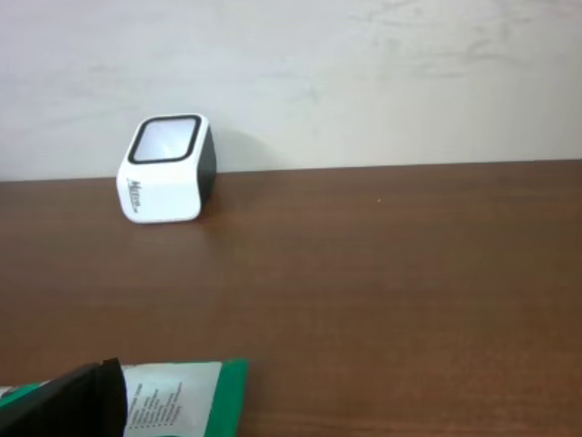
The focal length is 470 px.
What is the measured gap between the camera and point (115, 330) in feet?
1.300

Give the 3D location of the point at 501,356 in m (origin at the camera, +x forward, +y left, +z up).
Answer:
(0.309, -0.145, -0.095)

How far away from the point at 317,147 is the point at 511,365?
1.289 feet

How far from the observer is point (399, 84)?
56.3 cm

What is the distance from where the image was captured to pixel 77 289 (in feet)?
1.498

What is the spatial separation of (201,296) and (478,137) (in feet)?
1.286

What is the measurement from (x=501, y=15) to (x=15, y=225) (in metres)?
0.615

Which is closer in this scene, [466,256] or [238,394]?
[238,394]

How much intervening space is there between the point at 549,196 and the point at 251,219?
13.07 inches

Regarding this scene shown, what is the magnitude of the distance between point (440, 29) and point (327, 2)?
13.3 centimetres

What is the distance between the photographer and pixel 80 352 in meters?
0.379

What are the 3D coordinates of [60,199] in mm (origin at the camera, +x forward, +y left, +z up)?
(651, 298, 25)

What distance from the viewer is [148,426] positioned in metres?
0.270

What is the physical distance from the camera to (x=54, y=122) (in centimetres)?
67.6

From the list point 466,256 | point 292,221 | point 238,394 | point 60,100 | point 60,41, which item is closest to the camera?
point 238,394

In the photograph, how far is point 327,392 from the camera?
306 millimetres

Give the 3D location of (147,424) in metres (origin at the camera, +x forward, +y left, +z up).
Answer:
(0.272, 0.079, -0.115)

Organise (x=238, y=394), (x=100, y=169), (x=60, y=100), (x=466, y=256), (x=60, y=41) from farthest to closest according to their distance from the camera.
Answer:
1. (x=100, y=169)
2. (x=60, y=100)
3. (x=60, y=41)
4. (x=466, y=256)
5. (x=238, y=394)

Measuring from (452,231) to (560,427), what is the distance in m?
0.229

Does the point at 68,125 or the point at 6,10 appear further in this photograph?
the point at 68,125

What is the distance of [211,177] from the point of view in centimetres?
60.4

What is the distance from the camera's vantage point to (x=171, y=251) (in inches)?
19.50

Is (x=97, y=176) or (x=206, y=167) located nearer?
(x=206, y=167)
